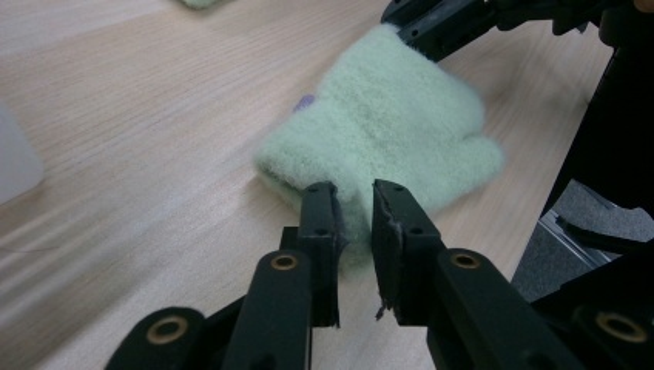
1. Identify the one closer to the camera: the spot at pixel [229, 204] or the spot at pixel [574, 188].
spot at pixel [229, 204]
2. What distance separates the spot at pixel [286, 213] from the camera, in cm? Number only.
11.5
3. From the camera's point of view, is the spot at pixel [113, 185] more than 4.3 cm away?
yep
